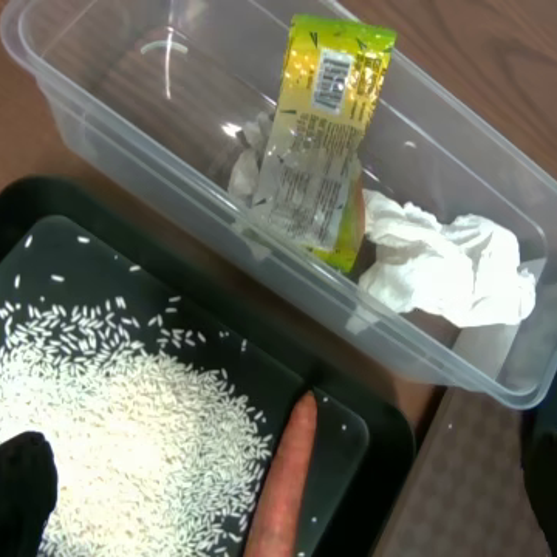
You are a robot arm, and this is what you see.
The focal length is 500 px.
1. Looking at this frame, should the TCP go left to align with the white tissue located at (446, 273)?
No
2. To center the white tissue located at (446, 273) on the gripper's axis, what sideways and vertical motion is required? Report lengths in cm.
To center the white tissue located at (446, 273) on the tool axis, the gripper moves 9.7 centimeters right and 5.9 centimeters down.
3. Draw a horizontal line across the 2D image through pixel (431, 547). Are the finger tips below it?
No.
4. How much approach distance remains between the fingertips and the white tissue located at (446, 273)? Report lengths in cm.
The fingertips would draw even with the white tissue located at (446, 273) after a forward move of 20.6 centimeters.
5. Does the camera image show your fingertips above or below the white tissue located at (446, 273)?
In the camera image, the fingertips are below the white tissue located at (446, 273).
